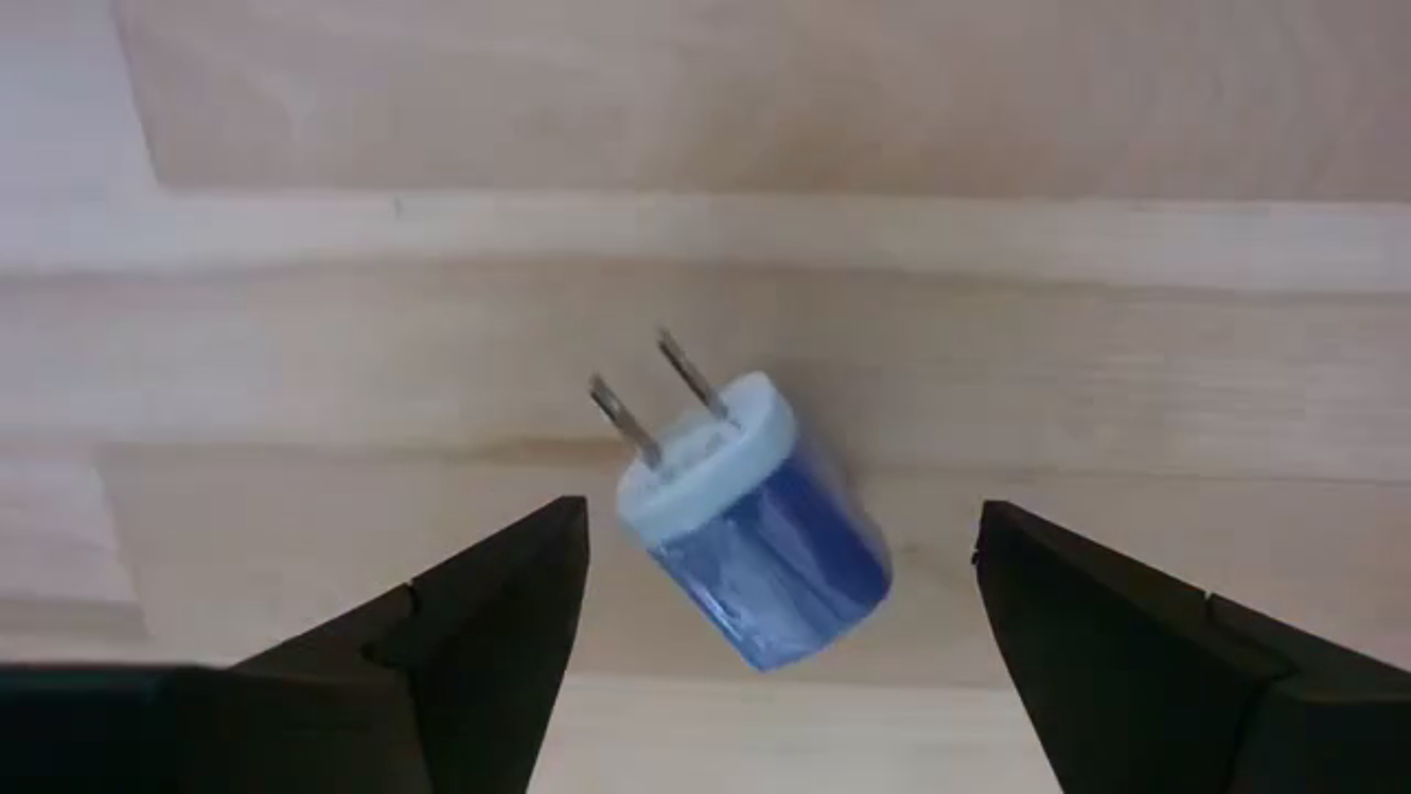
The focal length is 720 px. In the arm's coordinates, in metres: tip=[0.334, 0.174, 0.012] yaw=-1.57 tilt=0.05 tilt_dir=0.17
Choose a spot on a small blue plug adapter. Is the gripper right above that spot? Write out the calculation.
Small blue plug adapter: at (748, 530)
Spot straight below the gripper: (778, 528)
Error right in the image ~ -0.005 m
Error up in the image ~ 0.006 m
Image right, in the arm's axes = (cos(yaw), sin(yaw)) = (cos(-1.57), sin(-1.57)) = (0.001, -1.000)
Image up, in the arm's axes = (-sin(yaw), cos(yaw)) = (1.000, 0.001)
Move = error right * image right + error up * image up = -0.005 * (0.001, -1.000) + 0.006 * (1.000, 0.001) = (0.006, 0.005) m
New position = tip + move = (0.334, 0.174) + (0.006, 0.005) = (0.340, 0.179) m
Length of the move = sqrt(0.006**2 + 0.005**2) = 0.008 m
Lined up (within 0.02 m)? 0.008 < 0.02, so yes
